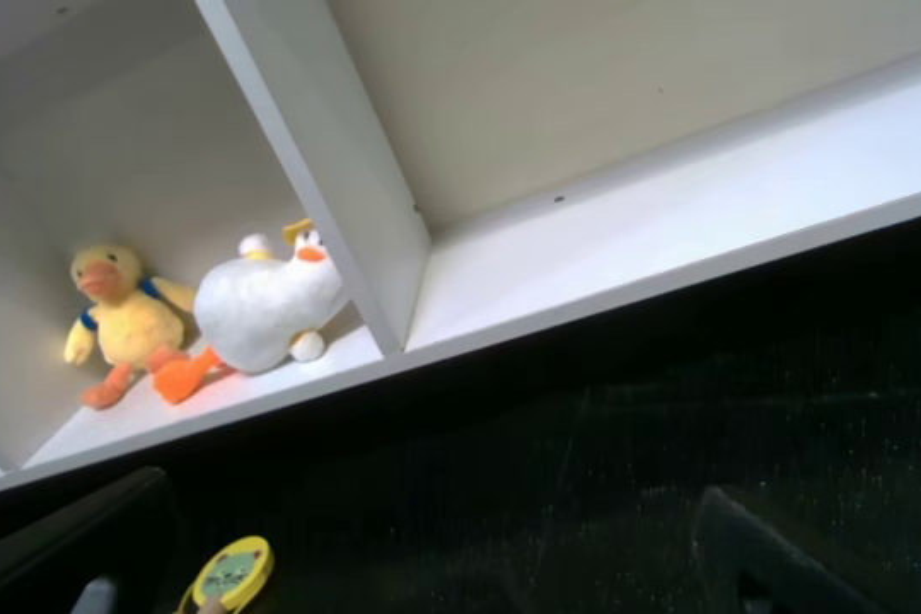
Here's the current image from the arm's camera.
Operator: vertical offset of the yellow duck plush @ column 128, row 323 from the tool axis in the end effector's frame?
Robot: You'd move 150 mm down.
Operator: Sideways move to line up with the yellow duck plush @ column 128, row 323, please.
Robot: Estimate: 263 mm to the left.
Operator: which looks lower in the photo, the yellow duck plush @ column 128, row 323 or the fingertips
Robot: In the photo, the fingertips appear lower than the yellow duck plush @ column 128, row 323.
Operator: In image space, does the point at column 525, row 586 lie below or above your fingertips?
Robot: In the photo, the point at column 525, row 586 is below the fingertips.
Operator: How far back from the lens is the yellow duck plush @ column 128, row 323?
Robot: Maybe 455 mm.
